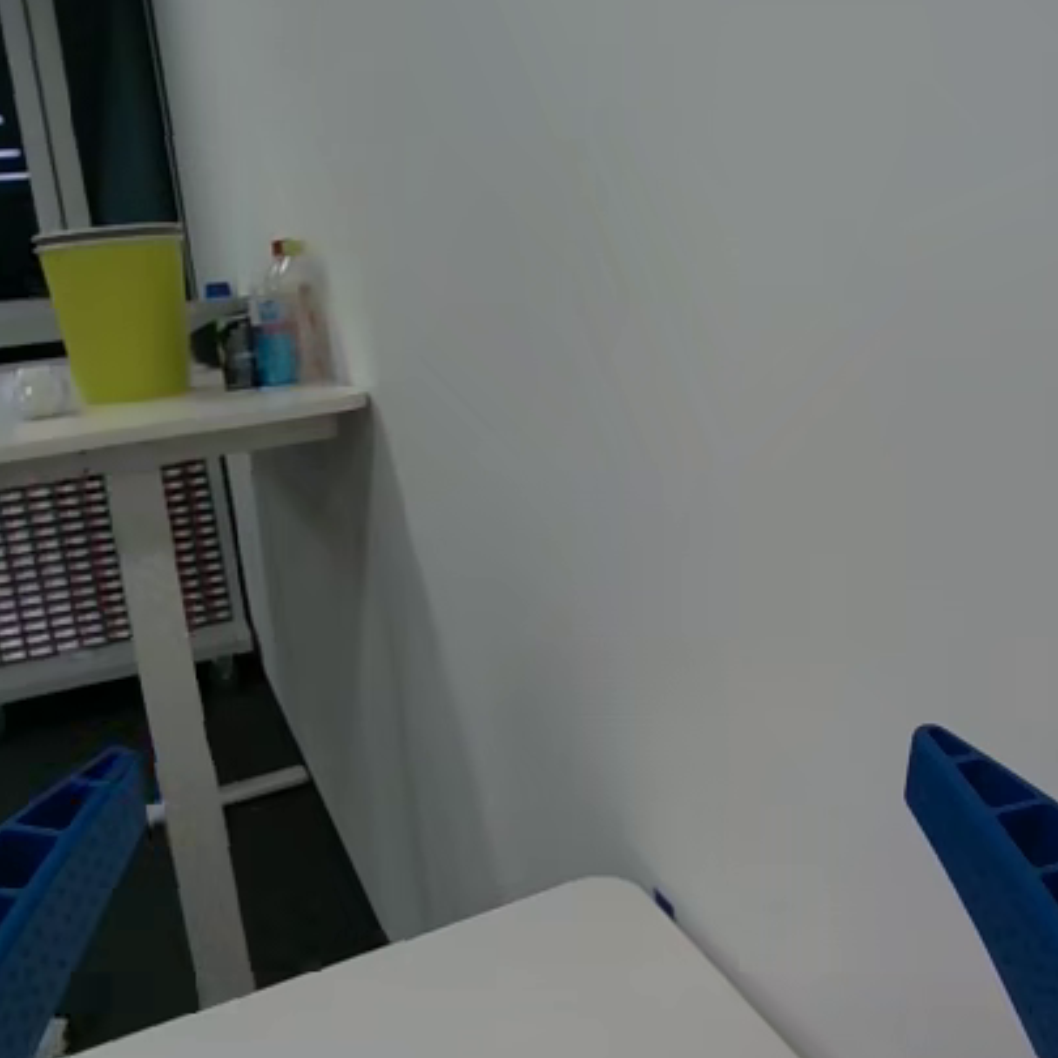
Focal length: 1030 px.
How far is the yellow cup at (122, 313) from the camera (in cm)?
139.0
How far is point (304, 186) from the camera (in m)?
1.510
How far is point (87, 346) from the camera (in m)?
1.421
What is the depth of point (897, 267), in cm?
44.2
